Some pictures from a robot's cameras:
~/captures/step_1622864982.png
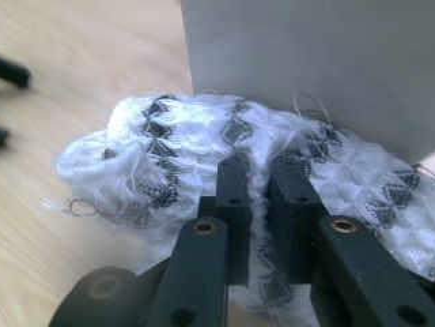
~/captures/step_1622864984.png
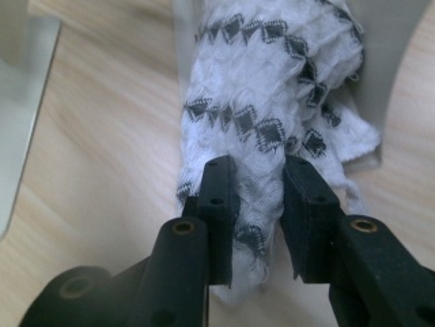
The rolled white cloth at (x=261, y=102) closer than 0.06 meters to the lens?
nope

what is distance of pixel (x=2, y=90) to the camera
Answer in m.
0.158 meters

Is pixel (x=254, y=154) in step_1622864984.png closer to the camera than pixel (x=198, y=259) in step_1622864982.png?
nope

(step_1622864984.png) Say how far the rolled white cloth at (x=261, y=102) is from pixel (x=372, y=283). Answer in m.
0.056 meters

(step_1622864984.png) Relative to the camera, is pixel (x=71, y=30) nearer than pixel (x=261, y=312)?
nope

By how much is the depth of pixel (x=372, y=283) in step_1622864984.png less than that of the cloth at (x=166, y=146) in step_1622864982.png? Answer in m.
0.068 meters

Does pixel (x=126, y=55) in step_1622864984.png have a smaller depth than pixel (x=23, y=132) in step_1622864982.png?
yep

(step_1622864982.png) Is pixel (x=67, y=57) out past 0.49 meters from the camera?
nope

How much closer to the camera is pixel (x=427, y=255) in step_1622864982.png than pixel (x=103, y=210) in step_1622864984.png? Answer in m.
0.026 meters

